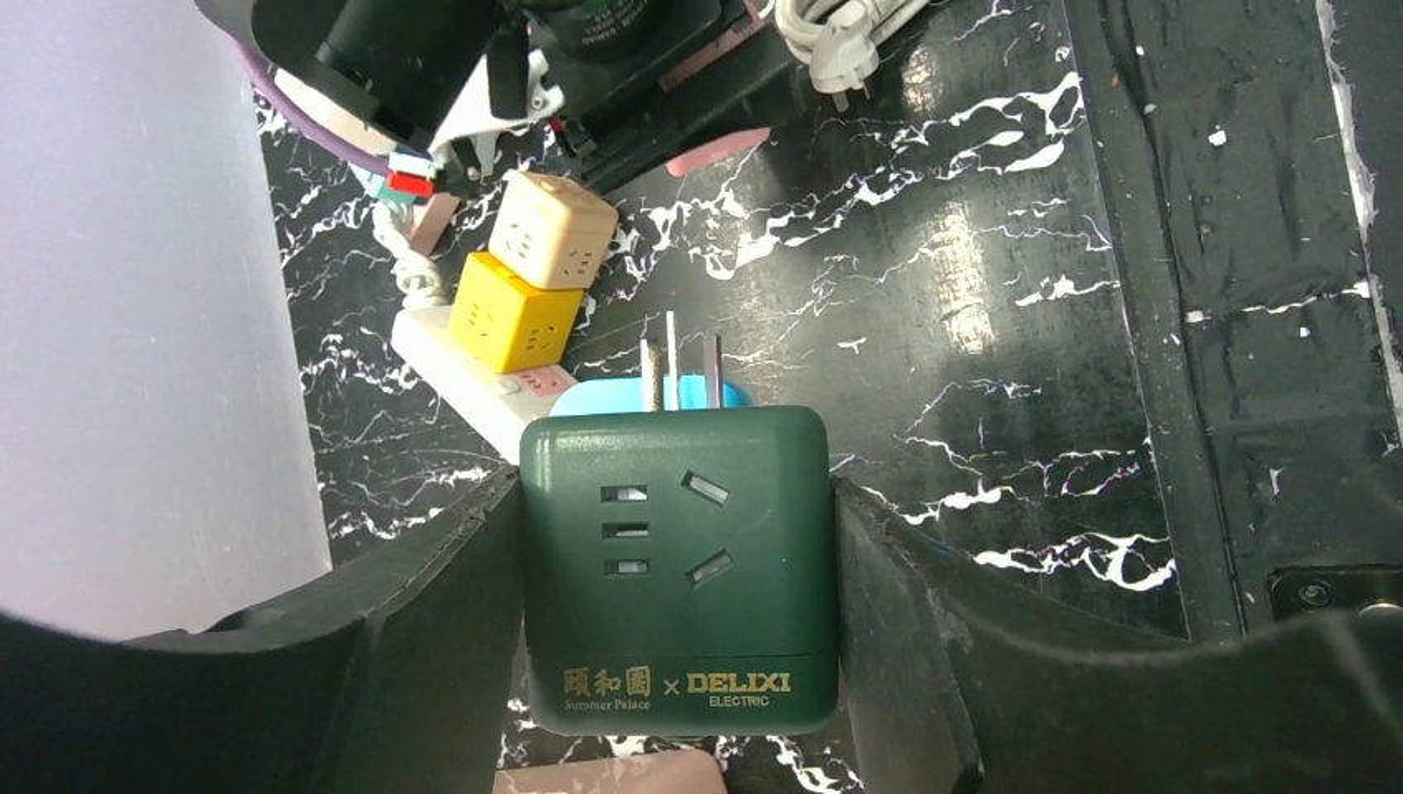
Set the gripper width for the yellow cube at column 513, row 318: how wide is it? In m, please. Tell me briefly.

Around 0.077 m across.

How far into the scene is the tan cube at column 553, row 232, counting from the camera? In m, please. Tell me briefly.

Close to 0.440 m.

